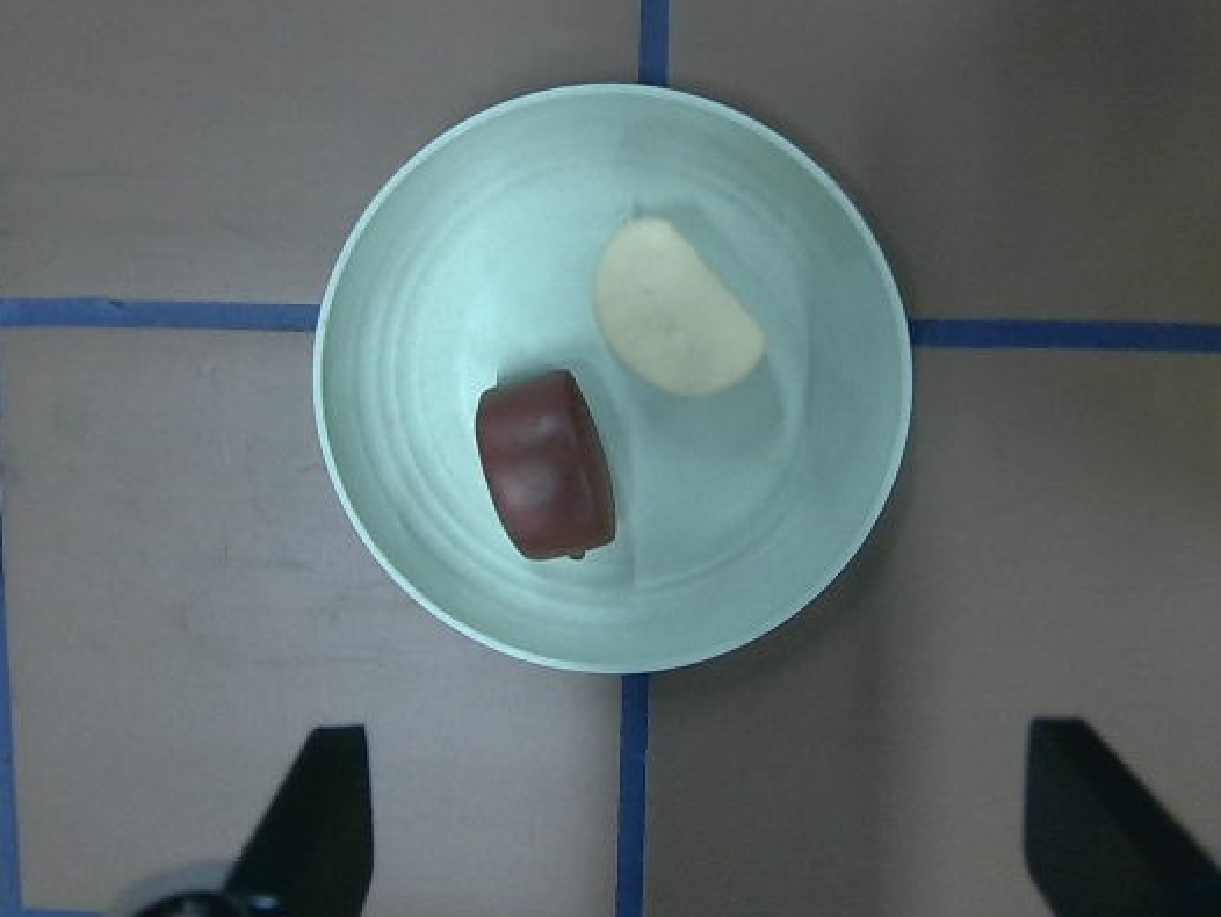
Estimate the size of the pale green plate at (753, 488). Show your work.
True size ≈ 20.0 cm
Edges: (314, 377), (911, 377)
Size in pixels = 911 - 314 = 597 px
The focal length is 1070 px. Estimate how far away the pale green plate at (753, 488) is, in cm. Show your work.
Depth = focal length * true size / size in pixels = 1070 * 20.0 / 597 = 35.8 cm
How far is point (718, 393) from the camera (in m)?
0.378
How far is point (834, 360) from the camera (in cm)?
37.3
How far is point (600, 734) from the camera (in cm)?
40.2
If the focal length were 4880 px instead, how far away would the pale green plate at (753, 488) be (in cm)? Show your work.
Depth = focal length * true size / size in pixels = 4880 * 20.0 / 597 = 163.5 cm
